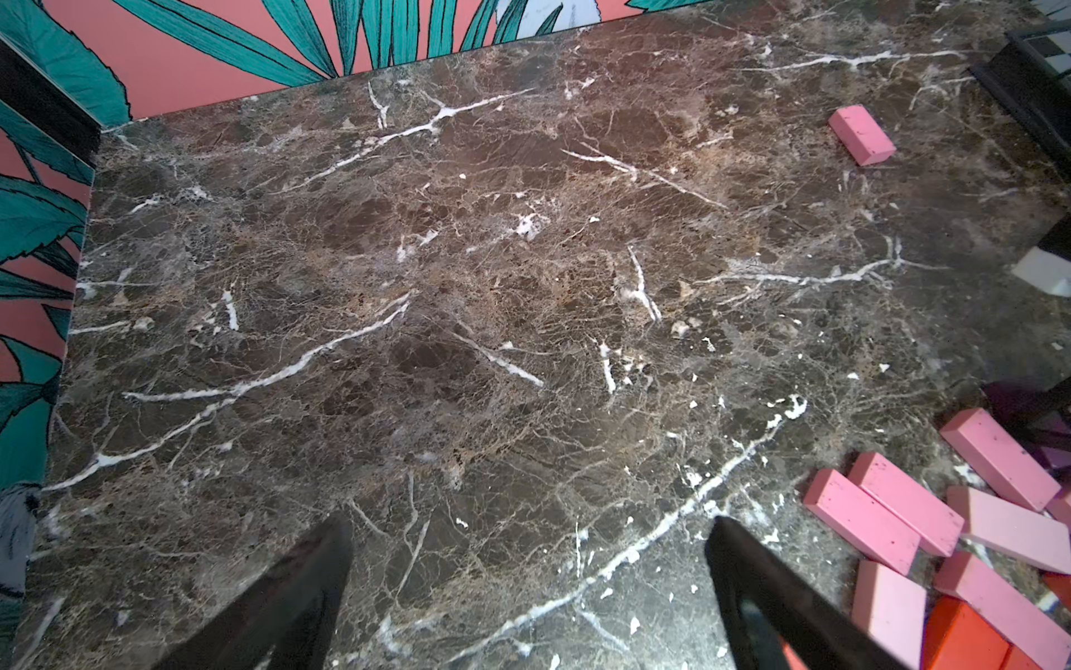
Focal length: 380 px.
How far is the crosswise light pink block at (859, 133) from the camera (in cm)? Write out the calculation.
True size: about 6.5 cm
Endpoints: (840, 108), (881, 161)
Size in the image = sqrt((881 - 840)^2 + (161 - 108)^2) = 67 px
Depth = focal length * true size / size in the image = 380 * 6.5 / 67 = 36.9 cm
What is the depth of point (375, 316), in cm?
31.9
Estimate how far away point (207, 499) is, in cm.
26.6
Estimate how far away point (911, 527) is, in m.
0.247
